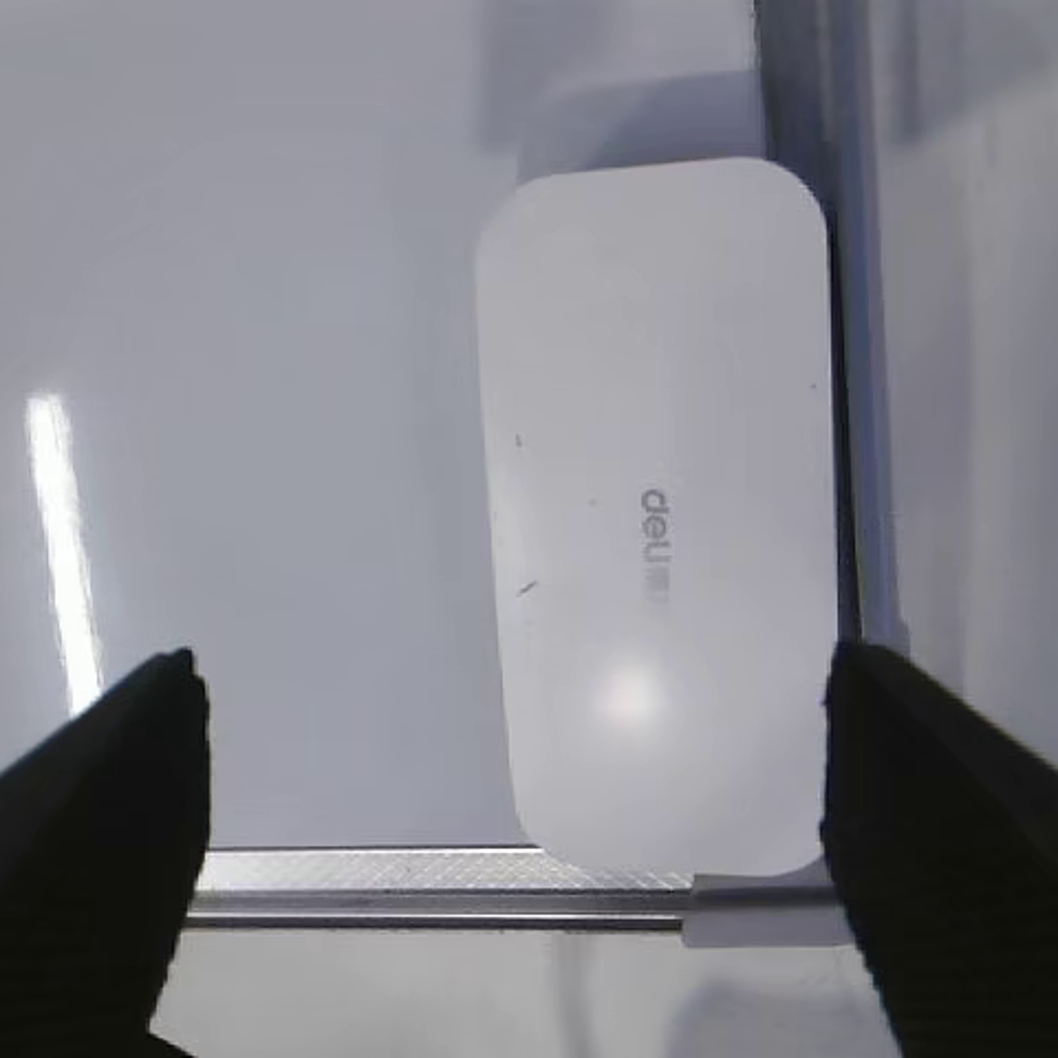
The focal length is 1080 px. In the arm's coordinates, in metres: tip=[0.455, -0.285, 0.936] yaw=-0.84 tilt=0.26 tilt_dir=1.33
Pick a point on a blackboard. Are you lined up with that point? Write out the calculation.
Blackboard: pixel (144, 331)
Spot straight below the gripper: (567, 534)
Gap right in the image ≈ -0.097 m
Gap up in the image ≈ 0.034 m
Image right, in the arm's axes = (cos(yaw), sin(yaw)) = (cos(-0.84), sin(-0.84)) = (0.667, -0.745)
Image up, in the arm's axes = (-sin(yaw), cos(yaw)) = (0.745, 0.667)
Move = gap right * image right + gap up * image up = -0.097 * (0.667, -0.745) + 0.034 * (0.745, 0.667) = (-0.039, 0.095) m
Goal = tip + move = (0.455, -0.285) + (-0.039, 0.095) = (0.416, -0.190) m
Distance to move = sqrt((-0.039)^2 + 0.095^2) = 0.103 m
Lined up (within 0.02 m)? 0.103 >= 0.02, so no
